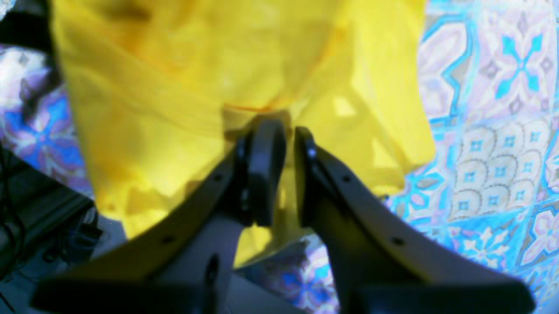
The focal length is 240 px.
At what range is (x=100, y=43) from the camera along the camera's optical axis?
12.7 cm

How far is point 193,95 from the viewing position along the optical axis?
0.142 meters

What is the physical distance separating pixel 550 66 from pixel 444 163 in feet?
0.355

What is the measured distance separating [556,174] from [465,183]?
0.092m

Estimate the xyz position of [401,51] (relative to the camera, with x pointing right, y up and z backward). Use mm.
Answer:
(79, 68, -153)

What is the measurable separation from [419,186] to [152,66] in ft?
0.720

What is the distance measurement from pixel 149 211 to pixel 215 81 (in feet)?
0.312

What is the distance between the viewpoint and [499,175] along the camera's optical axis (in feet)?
0.691

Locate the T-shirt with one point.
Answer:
(174, 79)

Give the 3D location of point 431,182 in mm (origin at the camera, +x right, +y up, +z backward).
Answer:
(131, -22, -206)

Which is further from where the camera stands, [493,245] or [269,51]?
[493,245]

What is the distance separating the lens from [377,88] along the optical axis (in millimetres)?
154

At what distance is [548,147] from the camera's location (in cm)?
20.6

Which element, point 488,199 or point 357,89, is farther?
point 488,199

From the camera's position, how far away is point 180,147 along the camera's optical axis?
0.151 metres

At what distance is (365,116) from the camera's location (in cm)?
15.7

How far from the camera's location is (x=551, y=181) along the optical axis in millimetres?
218
